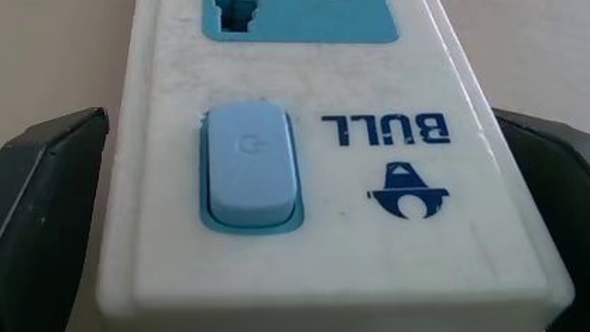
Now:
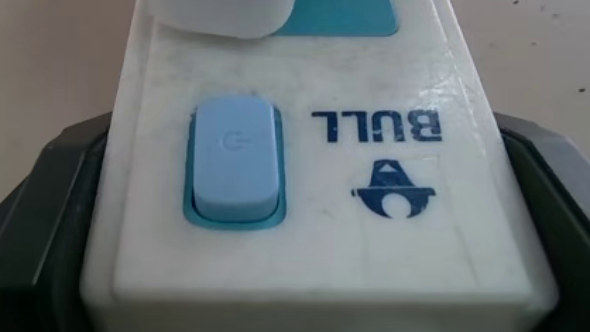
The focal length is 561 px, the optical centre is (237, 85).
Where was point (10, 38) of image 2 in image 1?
hidden
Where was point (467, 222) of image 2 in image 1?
moved
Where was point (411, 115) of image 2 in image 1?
moved
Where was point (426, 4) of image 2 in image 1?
moved
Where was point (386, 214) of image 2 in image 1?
moved
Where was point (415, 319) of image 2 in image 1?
on the gripper
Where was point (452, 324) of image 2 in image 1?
on the gripper
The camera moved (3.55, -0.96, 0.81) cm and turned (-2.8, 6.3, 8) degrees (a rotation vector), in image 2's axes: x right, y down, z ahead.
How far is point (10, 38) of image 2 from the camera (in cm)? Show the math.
Match in image 1: hidden, so can't triangulate
Depth by eye ≈ 13.7 cm
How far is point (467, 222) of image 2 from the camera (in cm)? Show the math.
Match in image 1: it moved, so can't triangulate
Depth by eye ≈ 7.0 cm
